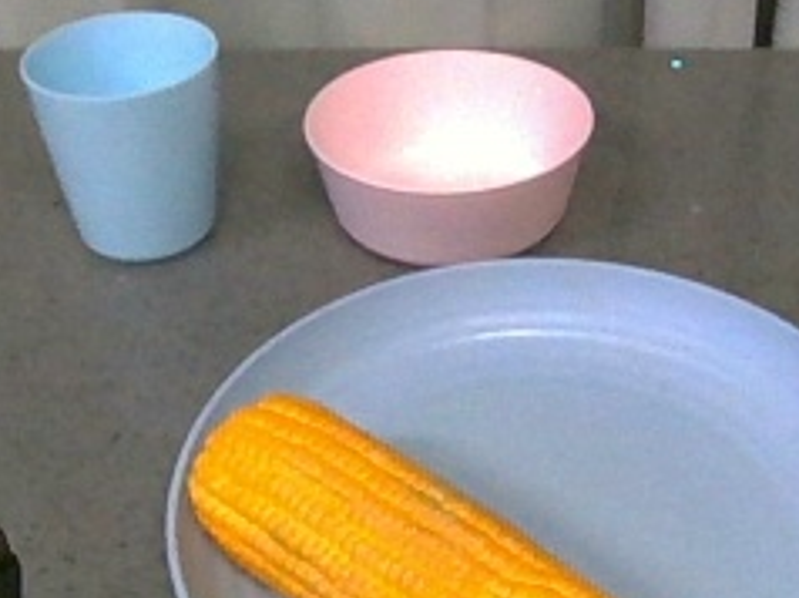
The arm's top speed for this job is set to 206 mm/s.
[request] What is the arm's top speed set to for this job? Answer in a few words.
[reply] 206 mm/s
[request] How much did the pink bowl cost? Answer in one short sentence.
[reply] The photo can't show what the bowl cost.
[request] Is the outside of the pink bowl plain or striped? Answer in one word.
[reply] Plain
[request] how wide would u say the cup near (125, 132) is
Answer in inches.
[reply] 2.7
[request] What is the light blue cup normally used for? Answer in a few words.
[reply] Holding drinks
